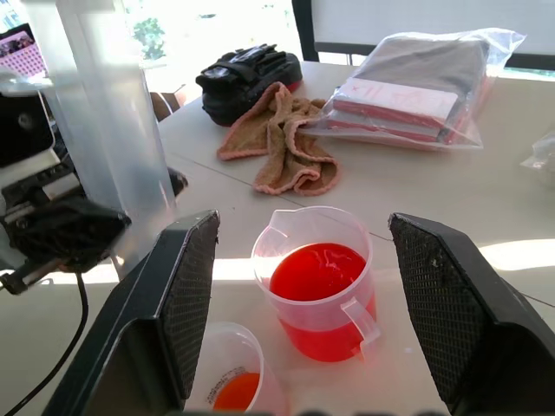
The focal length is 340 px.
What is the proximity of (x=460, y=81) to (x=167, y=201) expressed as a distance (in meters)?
0.474

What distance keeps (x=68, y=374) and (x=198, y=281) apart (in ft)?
0.099

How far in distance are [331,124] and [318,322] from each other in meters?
0.342

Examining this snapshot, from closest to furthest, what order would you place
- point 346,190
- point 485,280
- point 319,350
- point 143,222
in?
point 485,280
point 143,222
point 319,350
point 346,190

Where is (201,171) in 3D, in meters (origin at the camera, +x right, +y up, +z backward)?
(-0.121, 0.061, -0.577)

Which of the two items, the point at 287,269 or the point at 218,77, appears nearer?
the point at 287,269

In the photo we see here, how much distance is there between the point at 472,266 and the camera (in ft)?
0.217

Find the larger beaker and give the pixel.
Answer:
[317,278]

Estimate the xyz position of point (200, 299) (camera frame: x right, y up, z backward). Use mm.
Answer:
(-17, -21, -79)

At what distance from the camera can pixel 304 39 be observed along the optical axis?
1096 mm

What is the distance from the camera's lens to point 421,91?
0.472 m

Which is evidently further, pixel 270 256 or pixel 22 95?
pixel 270 256

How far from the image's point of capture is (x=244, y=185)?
519 millimetres

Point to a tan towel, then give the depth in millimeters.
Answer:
(282, 139), 542 millimeters

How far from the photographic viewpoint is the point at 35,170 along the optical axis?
0.186 meters

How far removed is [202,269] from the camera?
82 mm

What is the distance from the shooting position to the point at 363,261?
11.23 inches

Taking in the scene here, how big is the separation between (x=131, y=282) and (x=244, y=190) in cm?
44.8

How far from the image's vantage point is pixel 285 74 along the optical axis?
0.675 metres
